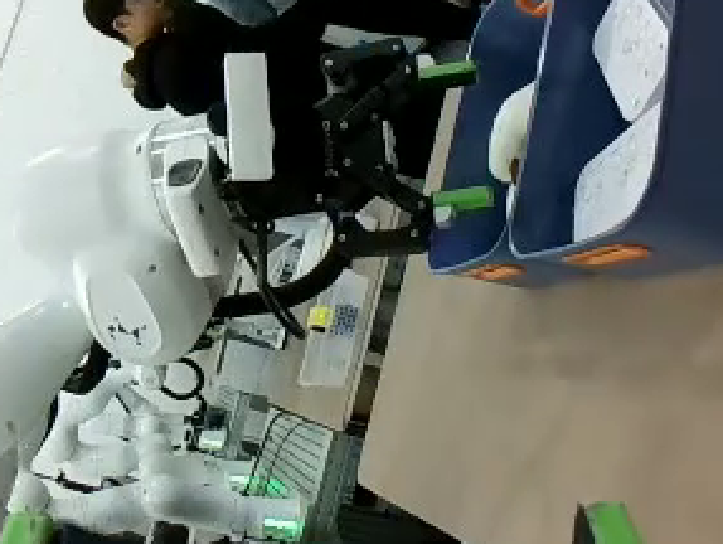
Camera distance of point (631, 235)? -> Close to 52.2 cm.
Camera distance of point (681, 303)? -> Close to 59.6 cm.
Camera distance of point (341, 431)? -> Close to 213.2 cm.
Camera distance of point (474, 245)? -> Close to 86.8 cm.
